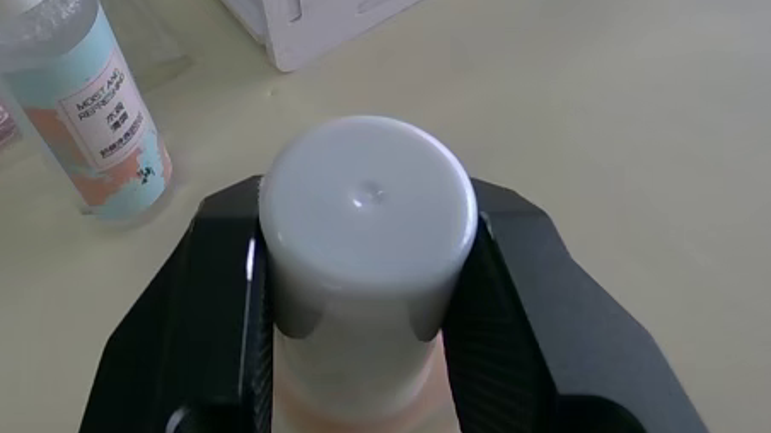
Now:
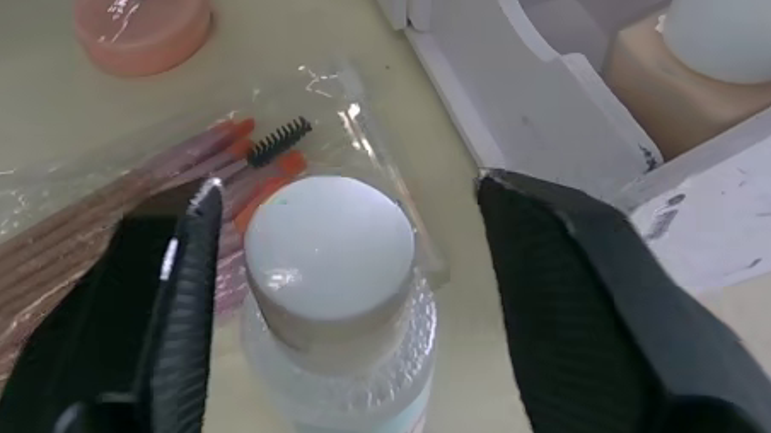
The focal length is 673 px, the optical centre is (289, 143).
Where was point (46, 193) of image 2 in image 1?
out of view
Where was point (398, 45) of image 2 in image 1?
out of view
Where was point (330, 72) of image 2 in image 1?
out of view
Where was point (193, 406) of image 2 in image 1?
on the gripper
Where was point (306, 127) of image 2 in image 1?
out of view
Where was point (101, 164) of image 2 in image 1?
out of view
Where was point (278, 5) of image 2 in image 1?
out of view
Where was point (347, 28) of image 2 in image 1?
out of view
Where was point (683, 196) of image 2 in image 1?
out of view
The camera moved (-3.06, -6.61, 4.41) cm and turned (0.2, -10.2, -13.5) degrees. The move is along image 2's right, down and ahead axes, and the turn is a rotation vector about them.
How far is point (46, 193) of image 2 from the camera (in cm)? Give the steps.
In image 1: out of view, so can't triangulate
Estimated depth ≈ 21.6 cm
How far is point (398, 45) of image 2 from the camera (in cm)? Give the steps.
In image 1: out of view, so can't triangulate
Estimated depth ≈ 24.3 cm
